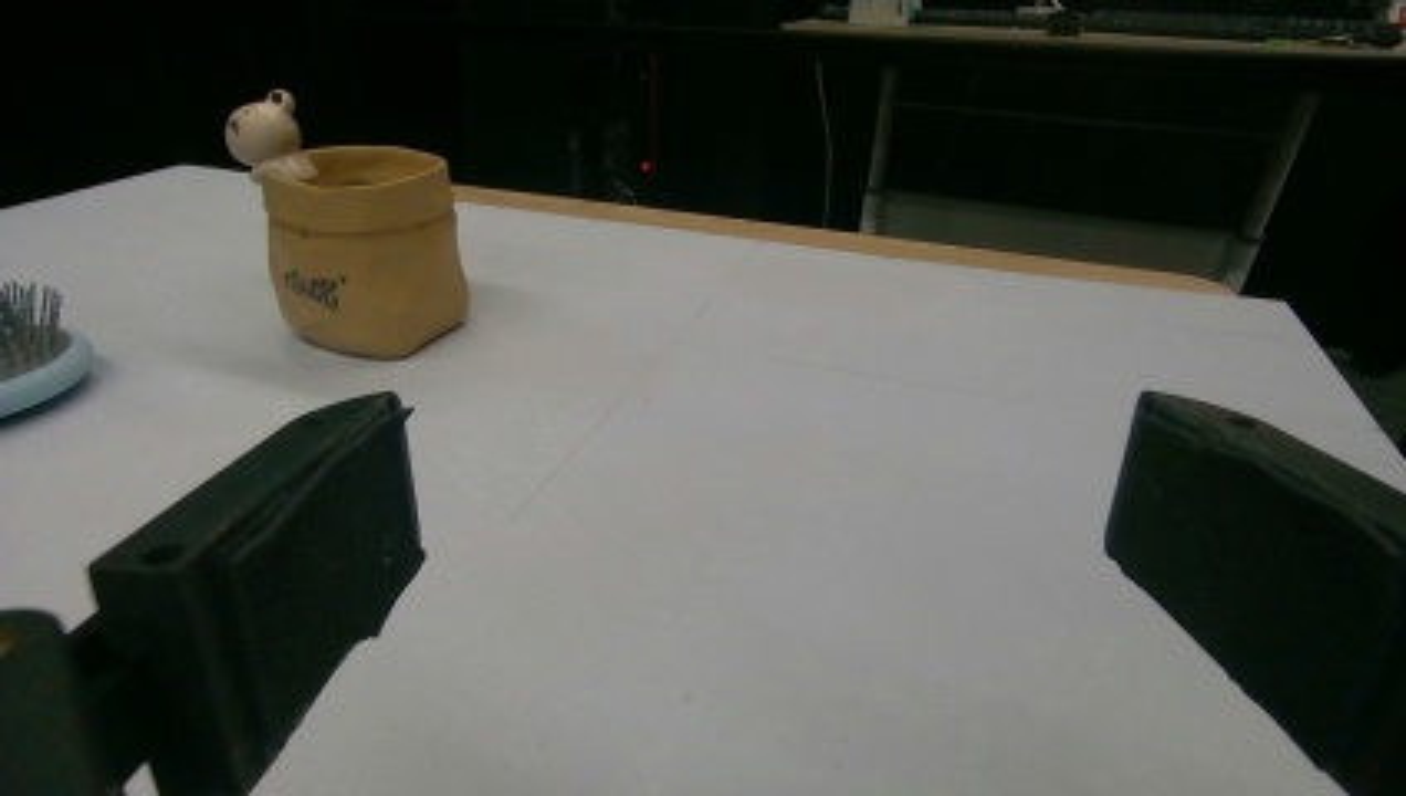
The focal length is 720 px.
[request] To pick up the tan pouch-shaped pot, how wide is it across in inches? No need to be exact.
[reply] 3 inches
